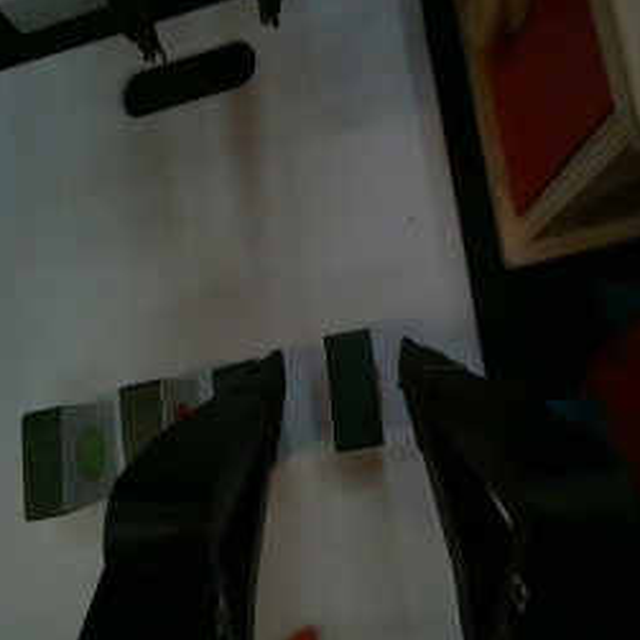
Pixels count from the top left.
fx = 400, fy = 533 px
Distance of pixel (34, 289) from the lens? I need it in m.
0.234 m or so.
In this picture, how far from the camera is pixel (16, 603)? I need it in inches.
About 8.3 in.
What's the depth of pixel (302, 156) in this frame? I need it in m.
0.225 m from the camera.
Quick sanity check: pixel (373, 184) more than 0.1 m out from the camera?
yes
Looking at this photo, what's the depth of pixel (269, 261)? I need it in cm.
About 22.0 cm from the camera.
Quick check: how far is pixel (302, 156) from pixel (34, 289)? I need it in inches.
Straight line: 6.6 in.
